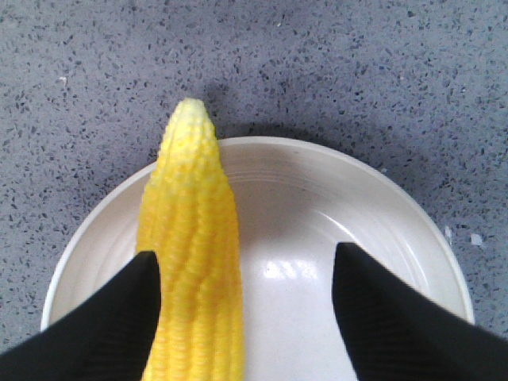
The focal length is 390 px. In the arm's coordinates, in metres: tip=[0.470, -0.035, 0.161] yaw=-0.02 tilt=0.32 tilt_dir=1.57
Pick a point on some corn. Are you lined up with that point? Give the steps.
Corn: at (187, 216)
Going straight down, the gripper lands at: (243, 238)
Gap right in the image: about -0.022 m
Gap up in the image: about 0.012 m
Image right, in the arm's axes = (cos(yaw), sin(yaw)) = (cos(-0.02), sin(-0.02)) = (1.000, -0.020)
Image up, in the arm's axes = (-sin(yaw), cos(yaw)) = (0.020, 1.000)
Move = gap right * image right + gap up * image up = -0.022 * (1.000, -0.020) + 0.012 * (0.020, 1.000) = (-0.022, 0.012) m
Goal = tip + move = (0.470, -0.035) + (-0.022, 0.012) = (0.448, -0.023) m
Distance to move = sqrt((-0.022)^2 + 0.012^2) = 0.025 m
Lined up (within 0.02 m)? 0.025 >= 0.02, so no
